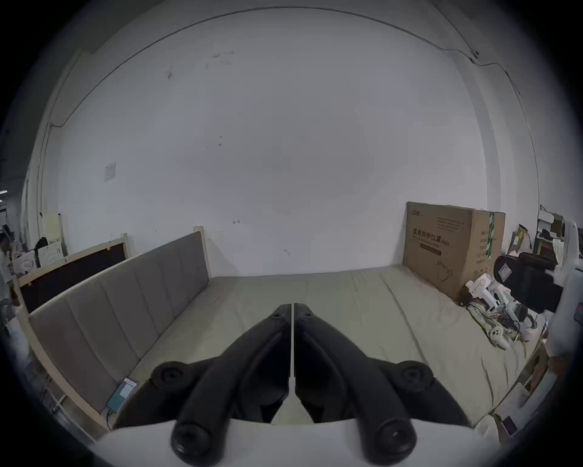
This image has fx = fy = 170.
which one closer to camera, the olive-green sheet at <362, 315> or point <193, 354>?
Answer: Point <193, 354>.
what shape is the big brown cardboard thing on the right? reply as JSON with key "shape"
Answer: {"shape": "box"}
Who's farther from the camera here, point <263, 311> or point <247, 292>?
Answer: Point <247, 292>.
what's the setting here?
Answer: a bed against a white wall
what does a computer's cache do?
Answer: It keeps frequently used data close at hand so it can be accessed faster.
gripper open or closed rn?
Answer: closed, or nearly so
